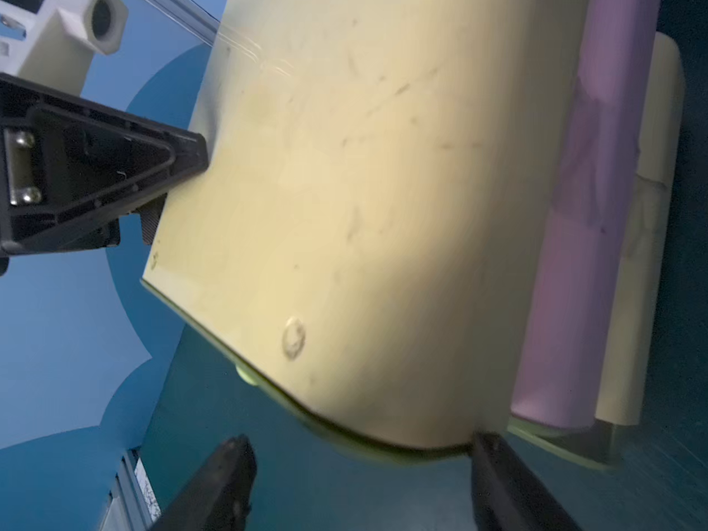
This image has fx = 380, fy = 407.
Which horizontal and vertical shift centers the end effector on the chest located at (362, 194)?

Left 0.1 cm, up 5.6 cm

How much does the wrist need to advance for the fingertips to be even with the chest located at (362, 194)?

4.1 cm

